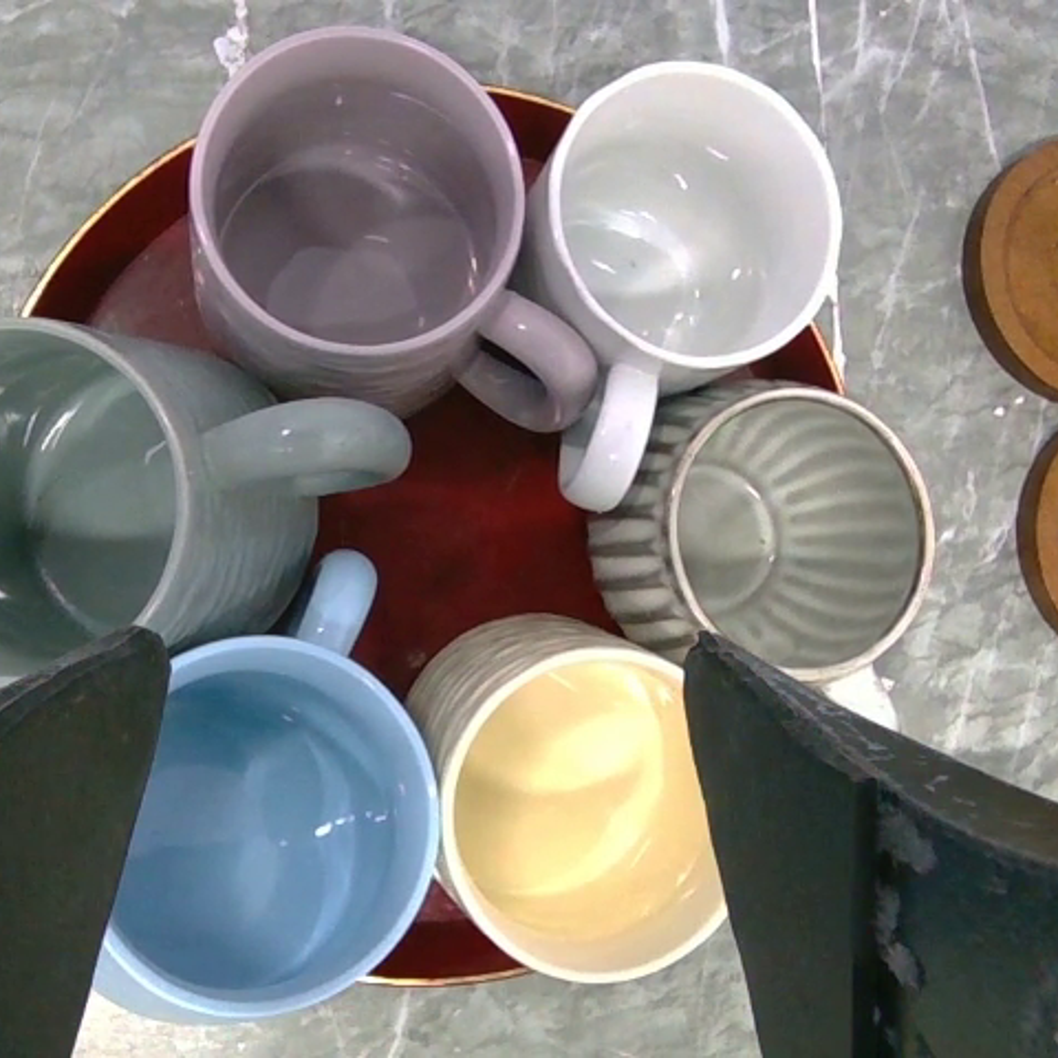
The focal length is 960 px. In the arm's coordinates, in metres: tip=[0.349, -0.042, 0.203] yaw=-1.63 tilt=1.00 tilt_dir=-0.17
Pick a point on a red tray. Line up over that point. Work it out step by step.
Red tray: pixel (470, 530)
Spot straight below the gripper: (362, 640)
Gap right in the picture ≈ 0.043 m
Gap up in the picture ≈ 0.039 m
Picture right, in the arm's axes = (cos(yaw), sin(yaw)) = (cos(-1.63), sin(-1.63)) = (-0.059, -0.998)
Picture up, in the arm's axes = (-sin(yaw), cos(yaw)) = (0.998, -0.059)
Move = gap right × picture right + gap up × picture up = 0.043 × (-0.059, -0.998) + 0.039 × (0.998, -0.059) = (0.036, -0.045) m
Target = tip + move = (0.349, -0.042) + (0.036, -0.045) = (0.385, -0.087) m
Distance to move = √(0.036² + (-0.045)²) = 0.058 m
Lined up already (within 0.02 m)? 0.058 ≥ 0.02, so no
